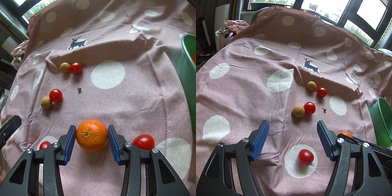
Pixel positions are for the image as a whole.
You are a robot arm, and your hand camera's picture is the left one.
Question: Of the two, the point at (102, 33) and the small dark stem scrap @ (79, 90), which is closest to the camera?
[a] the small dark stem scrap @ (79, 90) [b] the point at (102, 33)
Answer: [a]

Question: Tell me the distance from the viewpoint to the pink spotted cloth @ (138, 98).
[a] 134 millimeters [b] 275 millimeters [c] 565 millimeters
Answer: [a]

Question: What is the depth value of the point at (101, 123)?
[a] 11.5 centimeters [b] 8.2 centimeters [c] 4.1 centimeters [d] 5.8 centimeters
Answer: [a]

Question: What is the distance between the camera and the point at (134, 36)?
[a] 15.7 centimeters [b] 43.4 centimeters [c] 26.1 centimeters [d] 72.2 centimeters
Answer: [a]

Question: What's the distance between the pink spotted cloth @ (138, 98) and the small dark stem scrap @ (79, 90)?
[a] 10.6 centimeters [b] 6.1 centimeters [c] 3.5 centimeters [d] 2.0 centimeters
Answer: [a]

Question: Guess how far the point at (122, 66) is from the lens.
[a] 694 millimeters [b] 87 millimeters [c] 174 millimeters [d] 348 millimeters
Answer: [c]

